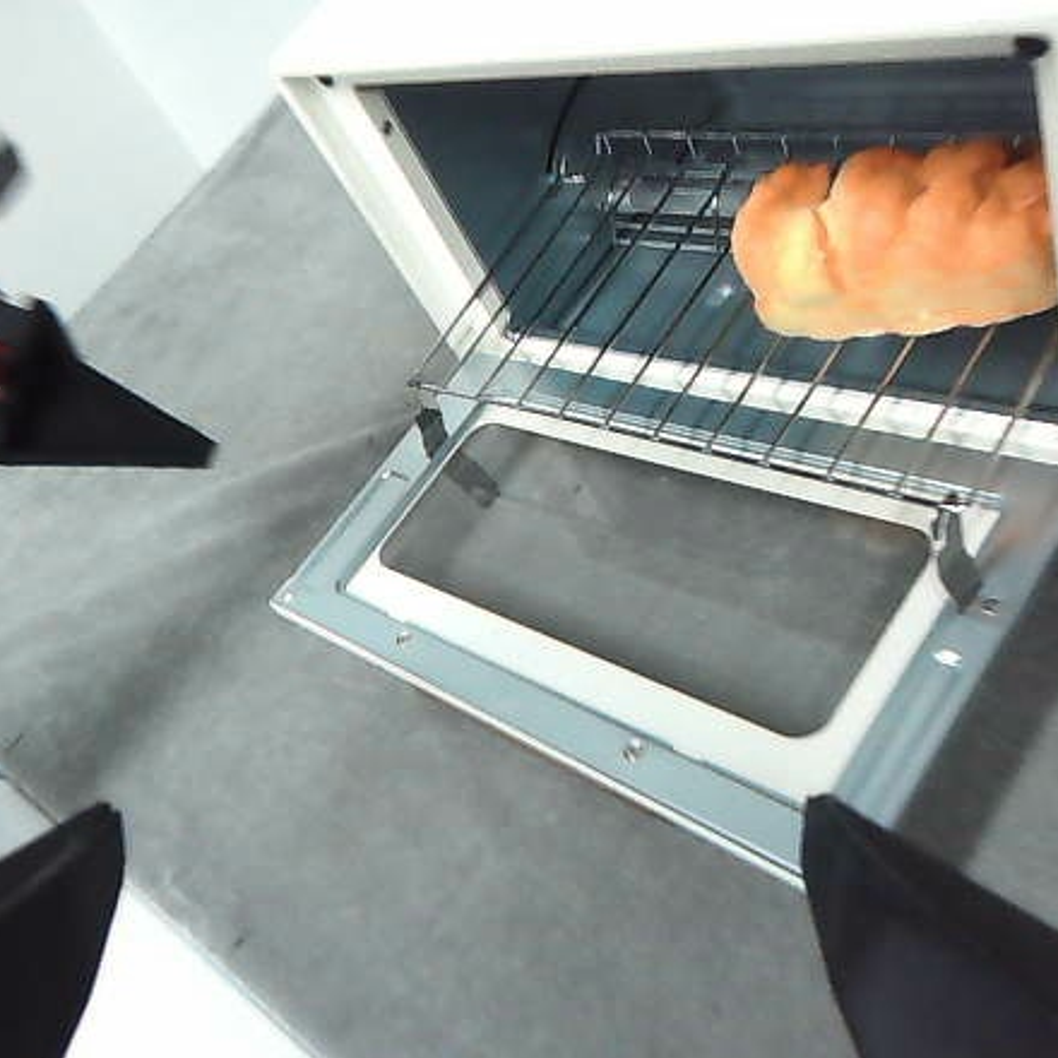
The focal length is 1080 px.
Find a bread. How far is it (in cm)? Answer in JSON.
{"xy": [914, 241], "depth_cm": 33.0}
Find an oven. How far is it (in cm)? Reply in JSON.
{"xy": [712, 554], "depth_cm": 45.5}
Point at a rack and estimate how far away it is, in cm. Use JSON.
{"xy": [611, 318], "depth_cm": 51.1}
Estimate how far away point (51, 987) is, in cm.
10.4
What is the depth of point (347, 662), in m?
0.516
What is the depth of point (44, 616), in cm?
64.9
